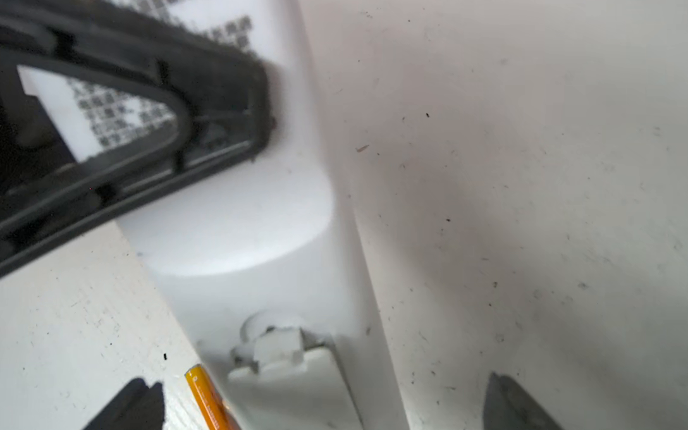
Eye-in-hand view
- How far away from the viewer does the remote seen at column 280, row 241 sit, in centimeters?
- 8.9 centimeters
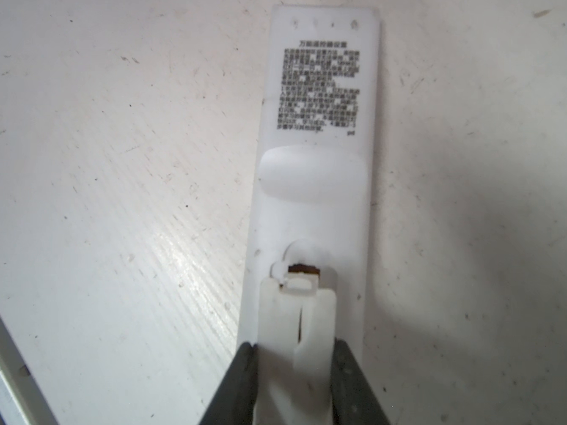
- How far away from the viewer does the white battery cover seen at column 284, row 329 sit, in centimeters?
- 9.0 centimeters
